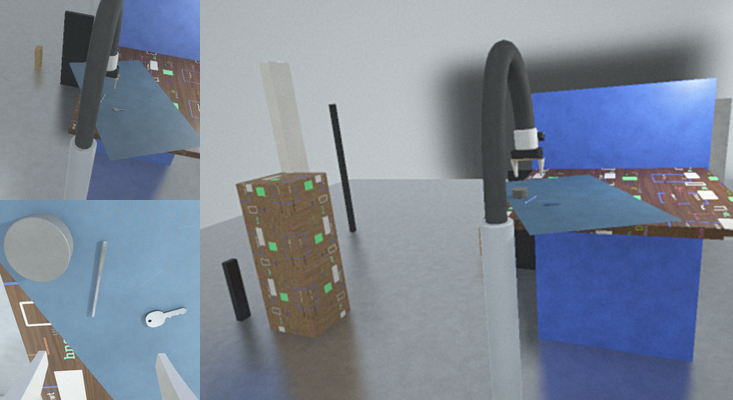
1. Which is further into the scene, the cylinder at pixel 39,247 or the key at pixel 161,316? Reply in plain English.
Given the cylinder at pixel 39,247 and the key at pixel 161,316, the farther one from the lens is the key.
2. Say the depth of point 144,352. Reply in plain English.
Point 144,352 is at a depth of 255 millimetres.
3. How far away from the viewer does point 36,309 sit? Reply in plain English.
In this image, the depth of point 36,309 is roughly 219 millimetres.
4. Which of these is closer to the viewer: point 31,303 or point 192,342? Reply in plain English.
Of point 31,303 and point 192,342, nearest the camera position is point 31,303.
